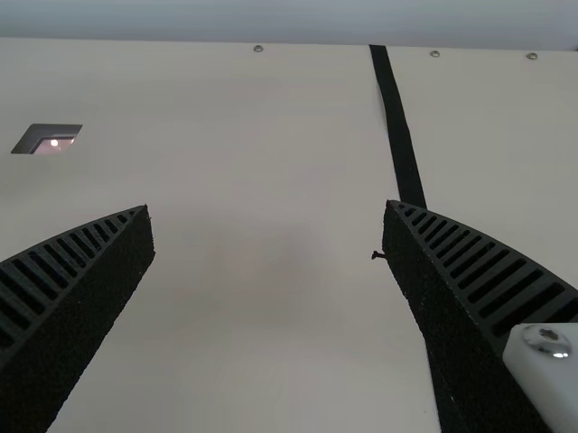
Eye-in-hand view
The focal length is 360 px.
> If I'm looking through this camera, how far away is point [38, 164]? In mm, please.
377
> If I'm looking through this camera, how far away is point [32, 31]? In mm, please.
571
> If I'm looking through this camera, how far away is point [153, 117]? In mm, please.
424
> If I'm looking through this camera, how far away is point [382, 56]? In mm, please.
501
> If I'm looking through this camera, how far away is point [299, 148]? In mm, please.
391
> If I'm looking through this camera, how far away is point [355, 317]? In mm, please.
277
